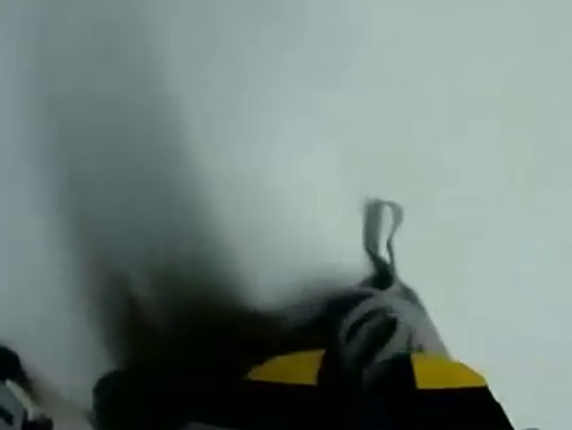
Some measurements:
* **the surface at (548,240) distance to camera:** 180 millimetres.
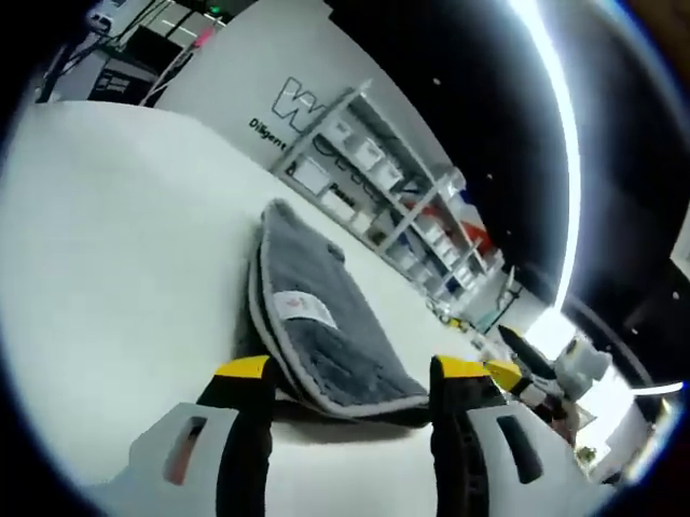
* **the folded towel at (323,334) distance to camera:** 142 millimetres.
